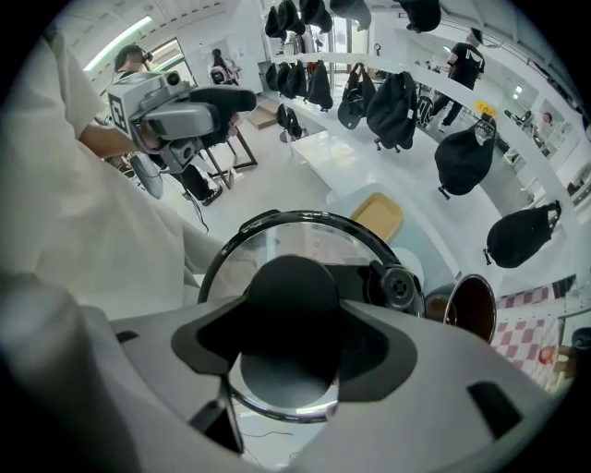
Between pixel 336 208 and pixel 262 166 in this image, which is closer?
pixel 336 208

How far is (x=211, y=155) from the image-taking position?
1.09 m

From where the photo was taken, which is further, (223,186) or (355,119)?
(223,186)

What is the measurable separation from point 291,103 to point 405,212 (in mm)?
1115

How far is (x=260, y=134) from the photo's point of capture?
1.81 m

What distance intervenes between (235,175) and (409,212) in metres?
1.64

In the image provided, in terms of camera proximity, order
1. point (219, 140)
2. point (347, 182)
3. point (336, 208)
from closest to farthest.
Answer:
point (219, 140) → point (336, 208) → point (347, 182)

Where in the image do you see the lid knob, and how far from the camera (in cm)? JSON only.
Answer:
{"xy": [291, 295], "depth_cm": 8.9}

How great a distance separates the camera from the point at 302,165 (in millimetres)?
1417

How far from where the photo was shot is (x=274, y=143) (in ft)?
5.42

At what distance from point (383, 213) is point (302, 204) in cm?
88.3

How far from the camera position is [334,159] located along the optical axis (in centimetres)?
115.1

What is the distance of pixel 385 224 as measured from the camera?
0.36 meters

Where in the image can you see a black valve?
(400, 289)

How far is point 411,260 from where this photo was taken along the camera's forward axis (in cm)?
31.2

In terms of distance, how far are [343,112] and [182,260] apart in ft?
2.72

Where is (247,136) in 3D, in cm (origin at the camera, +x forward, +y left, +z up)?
(184.6, 70.9, 145.6)

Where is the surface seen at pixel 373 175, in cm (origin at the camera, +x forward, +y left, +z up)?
(102.1, -66.0, 46.4)

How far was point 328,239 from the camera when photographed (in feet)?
0.48
